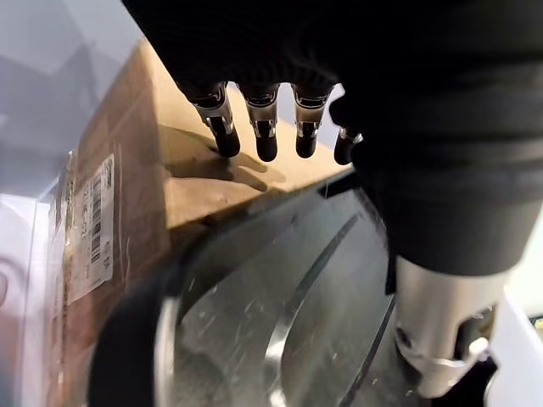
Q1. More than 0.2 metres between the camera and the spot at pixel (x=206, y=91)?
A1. no

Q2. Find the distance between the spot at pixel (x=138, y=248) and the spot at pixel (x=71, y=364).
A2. About 0.084 metres apart.

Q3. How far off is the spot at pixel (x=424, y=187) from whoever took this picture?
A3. Roughly 0.055 metres.

